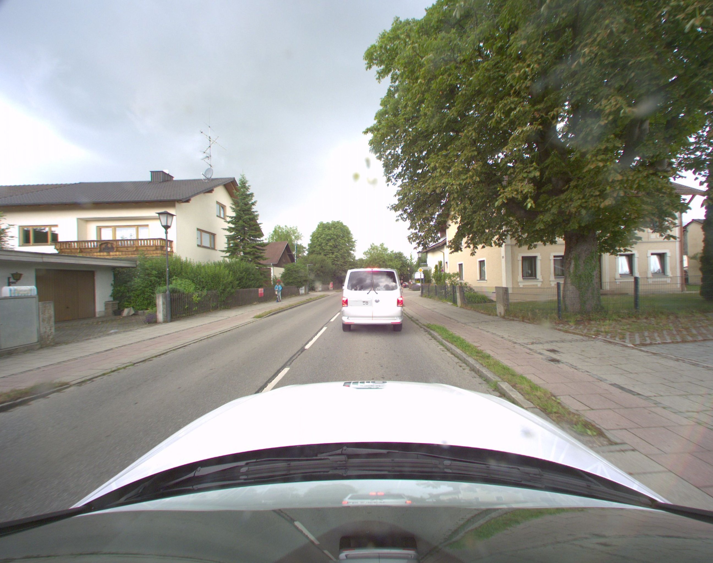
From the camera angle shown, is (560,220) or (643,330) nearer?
(643,330)

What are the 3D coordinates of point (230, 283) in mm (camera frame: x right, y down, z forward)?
(-7153, 171, 14521)

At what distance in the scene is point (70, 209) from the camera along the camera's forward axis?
1732cm

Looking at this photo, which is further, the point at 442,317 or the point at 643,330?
the point at 442,317

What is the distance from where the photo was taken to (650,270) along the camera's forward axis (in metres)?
16.3

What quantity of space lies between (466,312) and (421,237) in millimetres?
4008

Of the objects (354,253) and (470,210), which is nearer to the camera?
(470,210)

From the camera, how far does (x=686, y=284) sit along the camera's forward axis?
656 inches

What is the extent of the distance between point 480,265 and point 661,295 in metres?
9.08

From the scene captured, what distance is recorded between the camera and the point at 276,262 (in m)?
43.4

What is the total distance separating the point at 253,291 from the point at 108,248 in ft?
28.9

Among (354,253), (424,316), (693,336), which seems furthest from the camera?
(354,253)

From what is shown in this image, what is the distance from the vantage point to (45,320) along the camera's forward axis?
198cm

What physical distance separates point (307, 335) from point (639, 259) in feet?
67.6

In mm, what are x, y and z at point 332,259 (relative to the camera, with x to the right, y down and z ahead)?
(-5664, -3874, 52560)

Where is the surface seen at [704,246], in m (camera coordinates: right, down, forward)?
(13.31, -1.29, 10.36)

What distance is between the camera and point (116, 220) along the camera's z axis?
17859mm

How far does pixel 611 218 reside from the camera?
696 cm

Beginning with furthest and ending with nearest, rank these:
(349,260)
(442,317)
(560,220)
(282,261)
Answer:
(349,260) → (282,261) → (442,317) → (560,220)

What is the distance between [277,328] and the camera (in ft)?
29.1

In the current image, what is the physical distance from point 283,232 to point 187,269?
1537 inches

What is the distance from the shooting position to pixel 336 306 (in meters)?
17.5

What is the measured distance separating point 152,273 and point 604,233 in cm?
1852
